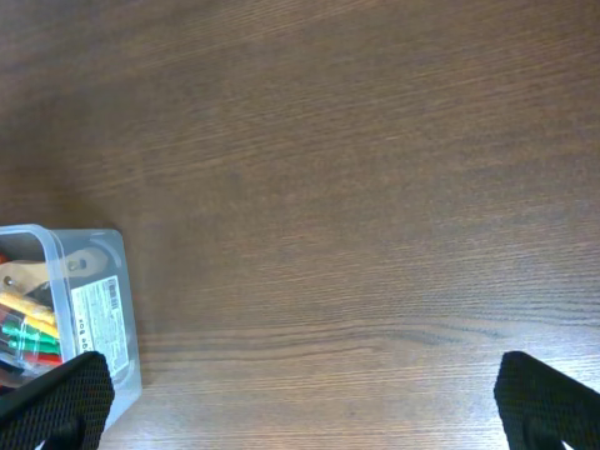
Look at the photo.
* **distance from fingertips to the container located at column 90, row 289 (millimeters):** 276
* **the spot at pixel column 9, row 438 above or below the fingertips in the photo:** below
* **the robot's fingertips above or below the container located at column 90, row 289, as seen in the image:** below
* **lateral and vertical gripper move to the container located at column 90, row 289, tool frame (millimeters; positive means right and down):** [-165, 107]
